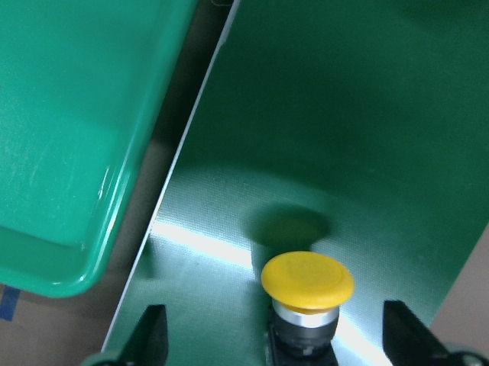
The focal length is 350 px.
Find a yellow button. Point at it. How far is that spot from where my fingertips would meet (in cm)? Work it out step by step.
Where the fingertips would meet: pixel (272, 313), depth ≈ 16.0 cm
Yellow button: pixel (304, 280), depth ≈ 14.3 cm
Forward = object depth - fingertip depth = 14.3 - 16.0 = -1.7 cm
Right of the fingertips ≈ 1.2 cm
Down from the fingertips ≈ -2.0 cm
Total distance = √(forward² + right² + down²) = √((-1.7)² + 1.2² + (-2.0)²) = 2.9 cm
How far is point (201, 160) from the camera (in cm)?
15.3
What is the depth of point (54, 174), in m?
0.21
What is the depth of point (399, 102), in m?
0.15
